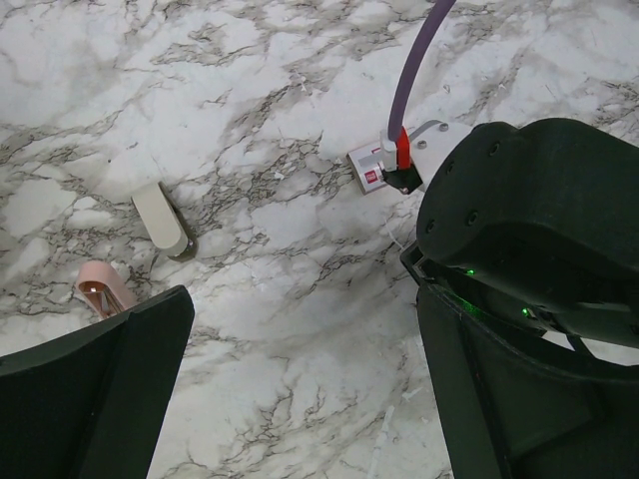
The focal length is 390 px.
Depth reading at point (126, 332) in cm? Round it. about 10 cm
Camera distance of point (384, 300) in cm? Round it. about 35 cm
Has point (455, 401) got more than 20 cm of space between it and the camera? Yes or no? no
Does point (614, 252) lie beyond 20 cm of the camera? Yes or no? no
